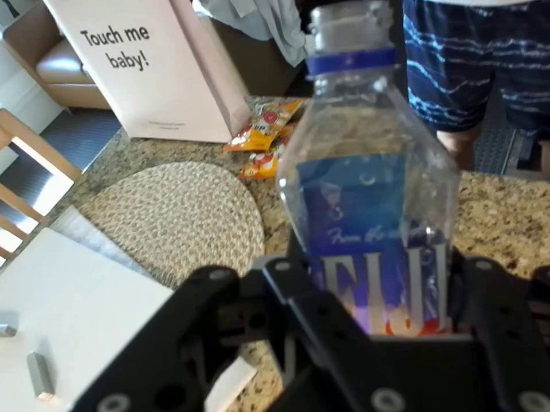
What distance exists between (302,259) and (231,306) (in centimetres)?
3.1

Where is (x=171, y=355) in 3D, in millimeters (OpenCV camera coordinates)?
(-22, 31, 89)

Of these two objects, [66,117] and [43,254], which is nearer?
[43,254]

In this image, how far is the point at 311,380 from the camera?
0.08 m

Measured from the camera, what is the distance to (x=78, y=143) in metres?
2.90

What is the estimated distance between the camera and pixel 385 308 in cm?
13.1

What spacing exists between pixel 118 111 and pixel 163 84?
13.5 centimetres

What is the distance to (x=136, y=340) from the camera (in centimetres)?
9.4

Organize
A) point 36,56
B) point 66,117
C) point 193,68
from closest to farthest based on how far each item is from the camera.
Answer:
point 193,68, point 36,56, point 66,117

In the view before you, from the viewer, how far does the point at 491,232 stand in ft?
1.65

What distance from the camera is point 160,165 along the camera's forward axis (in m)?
0.63

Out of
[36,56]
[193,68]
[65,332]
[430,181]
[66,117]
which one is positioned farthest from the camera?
[66,117]

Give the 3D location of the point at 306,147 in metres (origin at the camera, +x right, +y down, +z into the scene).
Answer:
(0.010, -0.018, 0.130)

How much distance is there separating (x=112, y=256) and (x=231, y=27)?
5.029 feet

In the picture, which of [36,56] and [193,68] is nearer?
[193,68]

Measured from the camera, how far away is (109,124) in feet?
9.52

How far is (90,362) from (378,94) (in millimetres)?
428

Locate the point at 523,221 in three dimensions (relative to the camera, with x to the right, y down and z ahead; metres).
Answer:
(0.298, 0.018, 0.494)

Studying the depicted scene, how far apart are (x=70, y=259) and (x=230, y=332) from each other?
1.662 feet

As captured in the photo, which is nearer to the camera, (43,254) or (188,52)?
(188,52)

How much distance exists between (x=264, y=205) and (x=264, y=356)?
0.18m

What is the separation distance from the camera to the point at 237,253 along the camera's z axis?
46.8 centimetres

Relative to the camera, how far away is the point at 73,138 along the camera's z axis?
296.6 cm
